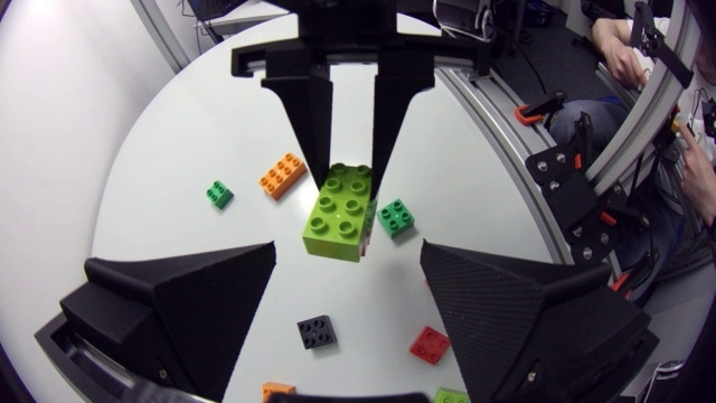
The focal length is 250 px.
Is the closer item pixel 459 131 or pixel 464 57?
pixel 464 57

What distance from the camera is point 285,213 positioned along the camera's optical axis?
0.324 m

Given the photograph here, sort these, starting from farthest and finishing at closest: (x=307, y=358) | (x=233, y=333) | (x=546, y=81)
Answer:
(x=546, y=81)
(x=307, y=358)
(x=233, y=333)

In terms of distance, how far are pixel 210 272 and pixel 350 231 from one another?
0.259ft

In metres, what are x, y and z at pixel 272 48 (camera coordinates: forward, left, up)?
(0.131, 0.043, 0.079)

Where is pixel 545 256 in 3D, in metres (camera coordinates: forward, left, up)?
(0.225, -0.238, -0.089)

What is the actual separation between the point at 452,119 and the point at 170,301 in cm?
38.9

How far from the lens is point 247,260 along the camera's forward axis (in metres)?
0.084

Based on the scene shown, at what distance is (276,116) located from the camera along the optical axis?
0.427 metres

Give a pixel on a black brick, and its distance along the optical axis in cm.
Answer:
(316, 329), 22.7 cm

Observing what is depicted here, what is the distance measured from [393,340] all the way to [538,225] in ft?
0.718

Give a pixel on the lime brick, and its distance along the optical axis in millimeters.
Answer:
(340, 213), 143 millimeters

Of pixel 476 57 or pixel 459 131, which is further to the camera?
pixel 459 131

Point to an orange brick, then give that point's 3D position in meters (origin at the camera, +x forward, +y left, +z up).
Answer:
[283,175], at (0.332, 0.083, 0.009)

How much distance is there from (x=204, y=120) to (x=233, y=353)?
1.729 feet

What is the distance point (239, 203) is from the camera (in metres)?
0.347

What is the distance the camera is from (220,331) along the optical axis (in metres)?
0.062

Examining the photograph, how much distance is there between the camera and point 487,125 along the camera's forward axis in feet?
1.037

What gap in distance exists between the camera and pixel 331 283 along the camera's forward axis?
267 mm

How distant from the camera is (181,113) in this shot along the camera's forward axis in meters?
0.523
